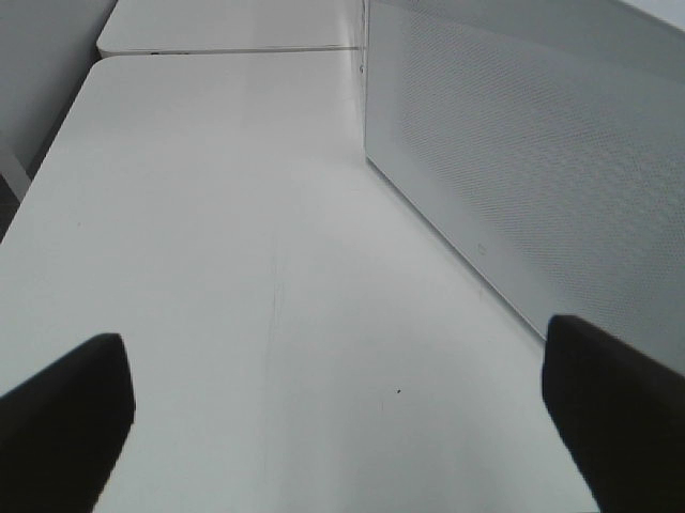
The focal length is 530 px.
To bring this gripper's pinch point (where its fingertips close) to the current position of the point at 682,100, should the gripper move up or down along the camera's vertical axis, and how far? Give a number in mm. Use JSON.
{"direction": "up", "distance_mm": 92}

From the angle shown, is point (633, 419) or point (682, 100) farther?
point (682, 100)

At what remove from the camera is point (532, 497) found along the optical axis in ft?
1.099

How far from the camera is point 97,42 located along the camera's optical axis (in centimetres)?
72.2

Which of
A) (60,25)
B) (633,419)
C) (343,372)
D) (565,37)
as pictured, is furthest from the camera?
(60,25)

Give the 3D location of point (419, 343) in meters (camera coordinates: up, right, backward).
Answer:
(-0.085, 0.061, -0.409)

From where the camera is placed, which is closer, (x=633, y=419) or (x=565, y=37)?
(x=633, y=419)

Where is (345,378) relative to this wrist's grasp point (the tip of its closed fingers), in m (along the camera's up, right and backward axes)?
(-0.076, 0.004, -0.270)

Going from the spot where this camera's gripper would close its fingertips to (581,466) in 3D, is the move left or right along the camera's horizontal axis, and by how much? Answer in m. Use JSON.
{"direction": "right", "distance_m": 0.049}

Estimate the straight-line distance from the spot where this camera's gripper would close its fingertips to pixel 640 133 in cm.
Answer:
22.3

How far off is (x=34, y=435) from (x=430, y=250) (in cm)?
40.6

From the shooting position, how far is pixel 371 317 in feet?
1.395

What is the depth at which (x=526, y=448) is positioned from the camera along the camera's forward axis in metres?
0.355

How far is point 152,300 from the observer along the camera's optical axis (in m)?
0.441

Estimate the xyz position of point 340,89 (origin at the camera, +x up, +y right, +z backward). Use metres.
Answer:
(0.175, 0.000, -0.640)

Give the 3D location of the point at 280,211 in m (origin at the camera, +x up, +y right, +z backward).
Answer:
(0.021, -0.057, -0.507)

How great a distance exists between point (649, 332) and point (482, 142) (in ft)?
0.524

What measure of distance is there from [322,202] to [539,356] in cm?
23.6

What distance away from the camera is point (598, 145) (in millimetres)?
291

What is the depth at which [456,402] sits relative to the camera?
377 millimetres

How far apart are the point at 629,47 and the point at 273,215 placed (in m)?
0.329

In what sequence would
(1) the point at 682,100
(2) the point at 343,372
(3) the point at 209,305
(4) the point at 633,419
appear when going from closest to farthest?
(4) the point at 633,419 → (1) the point at 682,100 → (2) the point at 343,372 → (3) the point at 209,305

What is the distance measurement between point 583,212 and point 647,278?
5.0 centimetres

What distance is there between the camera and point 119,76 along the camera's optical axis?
66.9cm

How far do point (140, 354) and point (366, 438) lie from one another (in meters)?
0.183

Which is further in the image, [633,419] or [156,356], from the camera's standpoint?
[156,356]

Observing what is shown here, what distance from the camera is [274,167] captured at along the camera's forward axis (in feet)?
1.801
